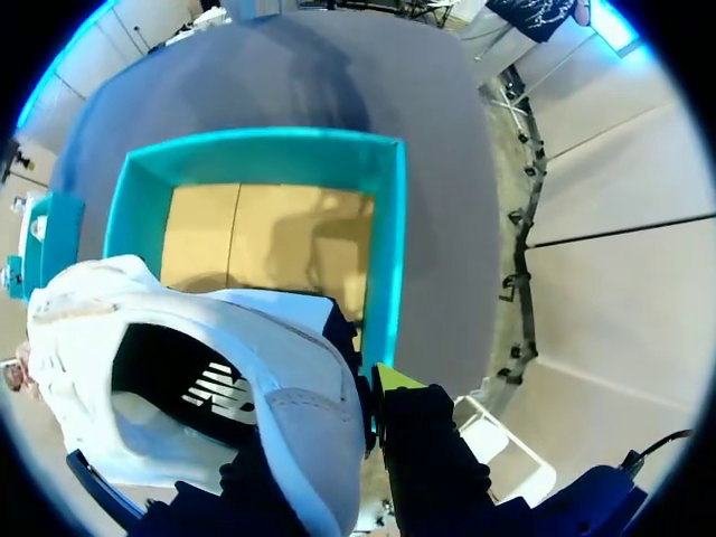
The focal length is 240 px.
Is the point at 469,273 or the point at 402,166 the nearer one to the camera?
the point at 402,166

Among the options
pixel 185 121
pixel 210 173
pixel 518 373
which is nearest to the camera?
pixel 210 173

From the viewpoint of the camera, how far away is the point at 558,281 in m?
0.859

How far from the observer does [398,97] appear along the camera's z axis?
36.0cm

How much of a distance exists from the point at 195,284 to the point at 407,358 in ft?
1.180

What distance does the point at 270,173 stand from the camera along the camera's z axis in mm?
297

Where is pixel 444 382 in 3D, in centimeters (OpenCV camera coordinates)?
(15.2, 18.5, 35.6)

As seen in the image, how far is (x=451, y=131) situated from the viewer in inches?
14.51

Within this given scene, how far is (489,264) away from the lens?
368mm

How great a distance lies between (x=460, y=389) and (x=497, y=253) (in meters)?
0.255

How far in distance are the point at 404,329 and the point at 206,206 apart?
375mm

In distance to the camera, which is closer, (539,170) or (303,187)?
(303,187)

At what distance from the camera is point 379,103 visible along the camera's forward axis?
1.168ft

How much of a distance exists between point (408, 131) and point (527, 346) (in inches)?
60.39

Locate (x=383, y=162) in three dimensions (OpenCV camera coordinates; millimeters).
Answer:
(32, -129, 252)

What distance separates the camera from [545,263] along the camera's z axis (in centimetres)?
94.7

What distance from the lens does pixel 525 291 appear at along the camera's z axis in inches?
48.18
